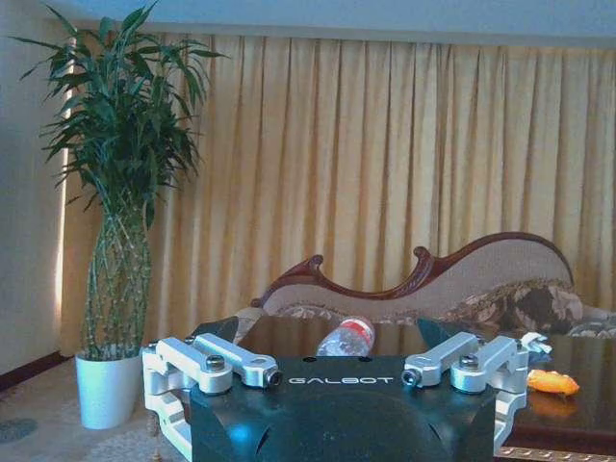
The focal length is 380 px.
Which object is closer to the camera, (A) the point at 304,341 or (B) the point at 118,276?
(A) the point at 304,341

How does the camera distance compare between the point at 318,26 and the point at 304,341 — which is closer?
the point at 304,341

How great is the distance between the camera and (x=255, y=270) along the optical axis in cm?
261.9

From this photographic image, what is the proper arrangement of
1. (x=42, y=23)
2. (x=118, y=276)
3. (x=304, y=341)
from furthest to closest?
(x=42, y=23), (x=118, y=276), (x=304, y=341)

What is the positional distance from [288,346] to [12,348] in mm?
2419

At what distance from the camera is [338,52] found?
2.58m

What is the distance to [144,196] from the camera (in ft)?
6.38

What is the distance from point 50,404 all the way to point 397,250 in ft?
7.29

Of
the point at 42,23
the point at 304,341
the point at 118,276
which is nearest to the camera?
the point at 304,341

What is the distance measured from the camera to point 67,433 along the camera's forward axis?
5.882ft

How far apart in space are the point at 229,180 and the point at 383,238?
1.13 m

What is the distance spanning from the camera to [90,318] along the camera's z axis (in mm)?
1876

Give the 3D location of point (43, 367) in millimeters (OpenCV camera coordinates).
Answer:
(-1751, 865, 2463)

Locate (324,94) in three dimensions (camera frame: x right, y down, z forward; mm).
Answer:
(99, -963, 2585)

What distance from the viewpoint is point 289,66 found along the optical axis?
259.5 cm

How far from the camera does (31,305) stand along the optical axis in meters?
2.38

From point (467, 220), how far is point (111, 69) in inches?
90.81

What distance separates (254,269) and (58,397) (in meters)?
1.35

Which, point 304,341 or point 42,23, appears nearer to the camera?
point 304,341

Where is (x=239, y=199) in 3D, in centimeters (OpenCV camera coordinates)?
(-48.9, -24.8, 261.0)

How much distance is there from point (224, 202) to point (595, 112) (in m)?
2.59

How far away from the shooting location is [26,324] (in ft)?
7.72

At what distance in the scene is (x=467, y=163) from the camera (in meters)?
2.58
